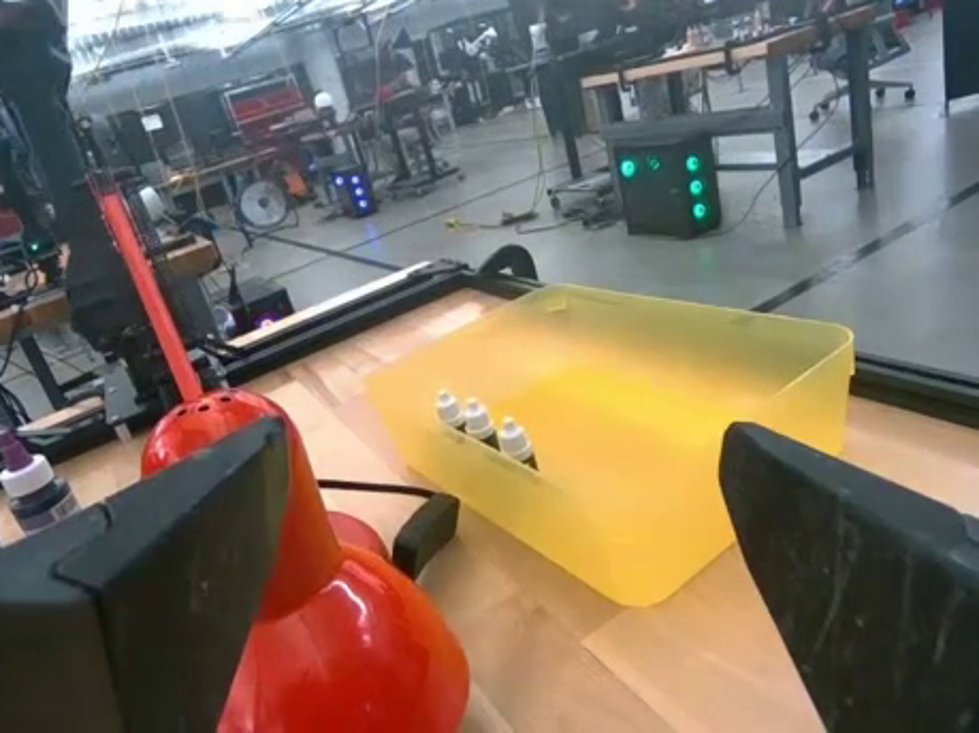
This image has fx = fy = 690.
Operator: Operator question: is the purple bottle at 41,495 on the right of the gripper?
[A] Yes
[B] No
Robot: B
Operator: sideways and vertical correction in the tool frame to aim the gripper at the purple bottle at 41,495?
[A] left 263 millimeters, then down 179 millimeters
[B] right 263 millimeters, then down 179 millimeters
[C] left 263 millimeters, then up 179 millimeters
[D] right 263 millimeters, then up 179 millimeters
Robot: A
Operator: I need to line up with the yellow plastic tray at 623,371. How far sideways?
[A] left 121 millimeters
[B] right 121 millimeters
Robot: B
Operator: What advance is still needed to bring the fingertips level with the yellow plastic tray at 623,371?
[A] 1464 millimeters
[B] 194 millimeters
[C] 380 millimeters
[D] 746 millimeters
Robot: C
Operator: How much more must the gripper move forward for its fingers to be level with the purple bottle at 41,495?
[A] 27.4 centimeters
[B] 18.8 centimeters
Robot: A
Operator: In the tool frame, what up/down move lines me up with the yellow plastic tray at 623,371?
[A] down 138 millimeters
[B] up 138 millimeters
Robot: A
